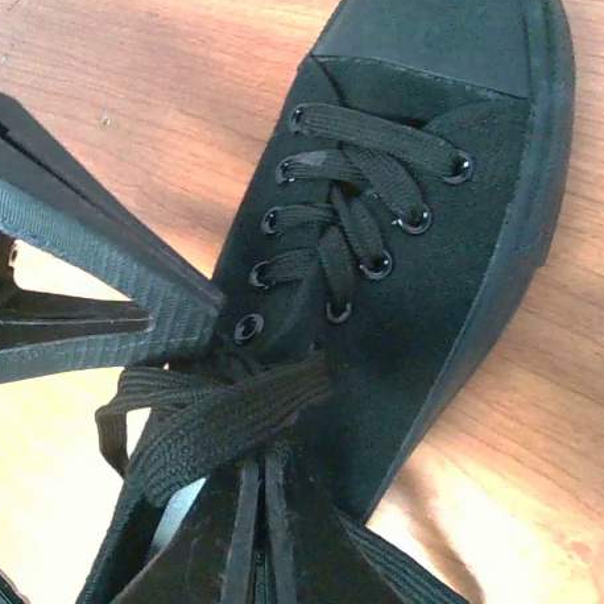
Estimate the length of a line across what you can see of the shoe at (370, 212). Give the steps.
Physical size ≈ 8.6 cm
Edges: (259, 165), (531, 280)
Apparent size = √((531 − 259)² + (280 − 165)²) = 295 px
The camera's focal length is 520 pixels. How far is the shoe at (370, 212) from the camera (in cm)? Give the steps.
Depth = focal length × physical size ÷ apparent size = 520 × 8.6 ÷ 295 = 15.2 cm
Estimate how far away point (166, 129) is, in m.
0.228
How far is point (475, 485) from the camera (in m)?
0.157
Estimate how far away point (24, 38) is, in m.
0.279
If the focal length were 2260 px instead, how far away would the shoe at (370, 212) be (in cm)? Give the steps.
Depth = focal length × physical size ÷ apparent size = 2260 × 8.6 ÷ 295 = 65.9 cm
